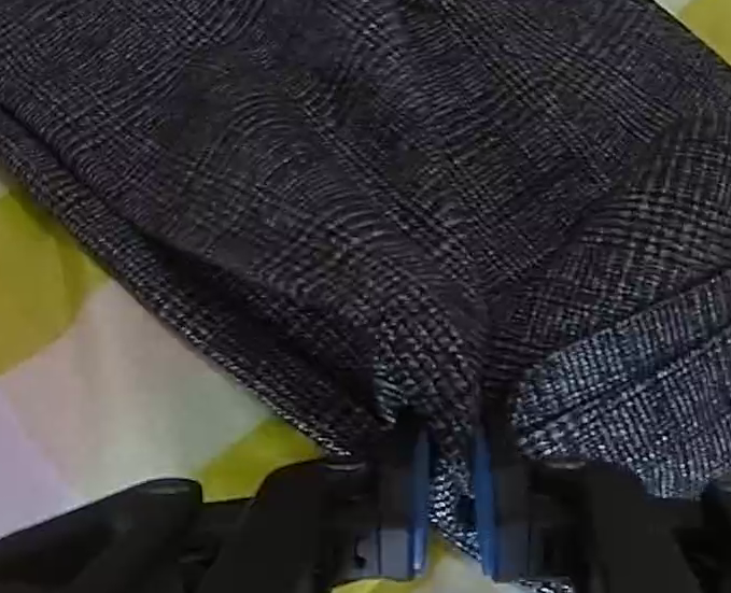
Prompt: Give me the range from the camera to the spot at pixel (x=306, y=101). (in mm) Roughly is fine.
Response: 206 millimeters

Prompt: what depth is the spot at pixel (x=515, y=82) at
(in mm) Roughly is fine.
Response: 223 millimeters

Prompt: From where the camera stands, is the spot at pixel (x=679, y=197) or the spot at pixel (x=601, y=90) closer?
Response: The spot at pixel (x=679, y=197)

